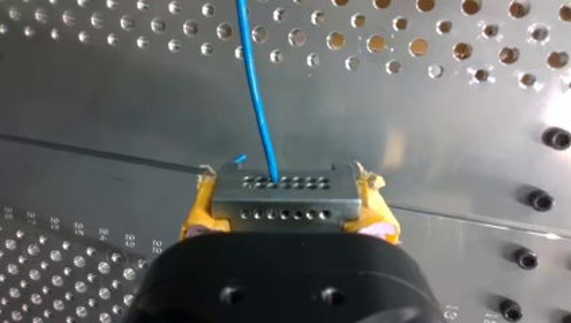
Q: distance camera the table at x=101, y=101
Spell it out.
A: Twenty-five centimetres
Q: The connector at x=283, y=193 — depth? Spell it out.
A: Twelve centimetres
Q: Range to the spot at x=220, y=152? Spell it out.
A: Twenty-four centimetres
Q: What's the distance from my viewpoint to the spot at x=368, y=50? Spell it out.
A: Twenty centimetres
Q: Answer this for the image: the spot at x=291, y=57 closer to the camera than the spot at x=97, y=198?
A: Yes
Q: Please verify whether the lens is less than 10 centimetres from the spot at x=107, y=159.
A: No
